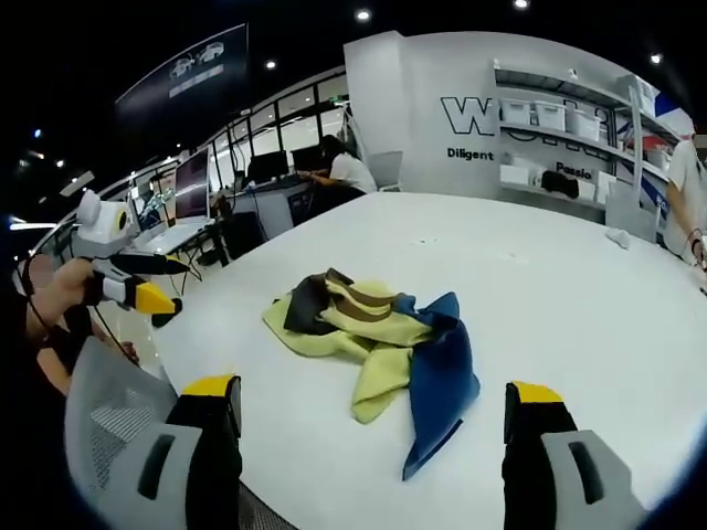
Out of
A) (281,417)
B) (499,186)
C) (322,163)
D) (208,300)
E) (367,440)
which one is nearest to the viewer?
(367,440)

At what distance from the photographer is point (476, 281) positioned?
404 mm

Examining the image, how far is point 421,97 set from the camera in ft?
6.611

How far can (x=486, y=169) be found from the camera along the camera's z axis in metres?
2.116

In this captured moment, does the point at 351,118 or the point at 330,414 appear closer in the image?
the point at 330,414

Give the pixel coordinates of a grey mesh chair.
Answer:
[116, 425]

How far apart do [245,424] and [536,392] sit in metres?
0.278

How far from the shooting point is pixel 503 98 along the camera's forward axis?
1.284 meters

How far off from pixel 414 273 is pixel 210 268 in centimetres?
300.0

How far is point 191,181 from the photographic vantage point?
56.3 cm

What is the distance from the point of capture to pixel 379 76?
1915mm

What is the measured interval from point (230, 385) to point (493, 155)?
2.758 metres

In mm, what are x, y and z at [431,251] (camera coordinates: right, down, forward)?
(151, -60, 526)

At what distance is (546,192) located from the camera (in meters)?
1.432

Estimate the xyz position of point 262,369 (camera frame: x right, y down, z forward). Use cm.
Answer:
(-14.3, 12.7, 27.9)

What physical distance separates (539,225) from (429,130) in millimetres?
2168

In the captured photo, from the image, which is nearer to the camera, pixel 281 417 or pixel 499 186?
pixel 281 417

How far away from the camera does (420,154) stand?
2.400m
